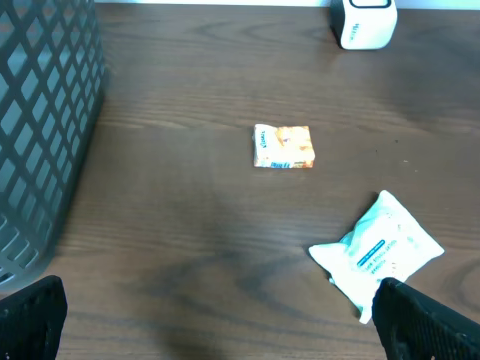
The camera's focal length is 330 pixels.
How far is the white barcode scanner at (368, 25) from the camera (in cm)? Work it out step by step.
Physical size: about 10.7 cm
Edge pixels: (331, 25), (395, 25)
Apparent size = 395 - 331 = 64 px
Depth = focal length * physical size / apparent size = 330 * 10.7 / 64 = 55.2 cm
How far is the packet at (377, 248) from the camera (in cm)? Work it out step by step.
Physical size: about 11.1 cm
Edge pixels: (336, 286), (412, 217)
Apparent size = sqrt((412 - 336)^2 + (286 - 217)^2) = 103 px
Depth = focal length * physical size / apparent size = 330 * 11.1 / 103 = 35.6 cm
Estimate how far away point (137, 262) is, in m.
0.34
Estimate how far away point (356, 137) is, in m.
0.45
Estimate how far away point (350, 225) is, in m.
0.37
